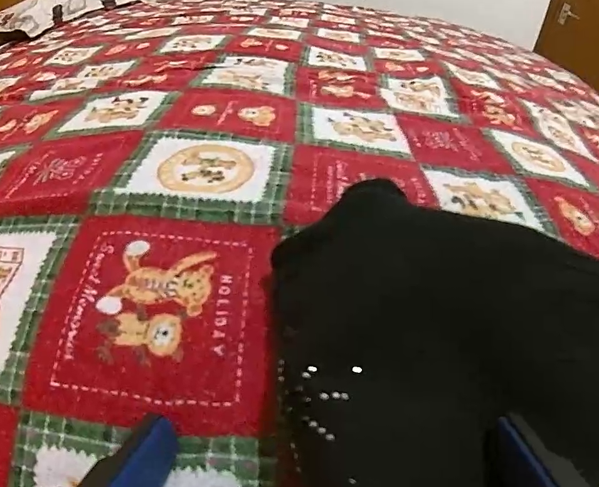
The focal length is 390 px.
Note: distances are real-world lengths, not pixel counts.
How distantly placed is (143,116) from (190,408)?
22.9cm

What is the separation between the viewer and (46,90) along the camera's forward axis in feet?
1.13

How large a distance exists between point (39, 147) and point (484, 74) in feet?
1.92

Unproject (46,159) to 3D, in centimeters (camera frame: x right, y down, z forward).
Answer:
(-17.0, -6.4, 21.5)

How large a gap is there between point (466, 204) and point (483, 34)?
1.38m

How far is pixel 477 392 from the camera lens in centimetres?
9.9

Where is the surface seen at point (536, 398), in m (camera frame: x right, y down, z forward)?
(0.074, 0.046, 0.096)

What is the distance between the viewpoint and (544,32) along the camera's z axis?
1.86 meters

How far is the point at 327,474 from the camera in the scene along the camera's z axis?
0.08 metres

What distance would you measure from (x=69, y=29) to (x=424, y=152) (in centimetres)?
91.0

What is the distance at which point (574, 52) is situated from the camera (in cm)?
189.3

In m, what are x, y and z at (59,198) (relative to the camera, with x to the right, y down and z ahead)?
(-0.129, -0.029, 0.178)

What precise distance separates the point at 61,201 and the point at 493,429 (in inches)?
8.53

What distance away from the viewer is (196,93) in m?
0.31

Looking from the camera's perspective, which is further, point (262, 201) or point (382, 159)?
point (382, 159)

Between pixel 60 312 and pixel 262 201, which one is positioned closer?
pixel 60 312

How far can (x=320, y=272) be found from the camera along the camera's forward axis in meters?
0.13

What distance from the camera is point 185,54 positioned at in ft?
1.40

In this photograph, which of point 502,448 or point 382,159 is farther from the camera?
point 382,159

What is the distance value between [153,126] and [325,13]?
0.79 metres

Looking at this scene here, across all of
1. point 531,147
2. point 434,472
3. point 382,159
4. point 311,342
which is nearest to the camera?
point 434,472

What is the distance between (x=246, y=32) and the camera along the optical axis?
0.54m

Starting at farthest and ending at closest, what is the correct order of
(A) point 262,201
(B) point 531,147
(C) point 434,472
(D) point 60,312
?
(B) point 531,147
(A) point 262,201
(D) point 60,312
(C) point 434,472
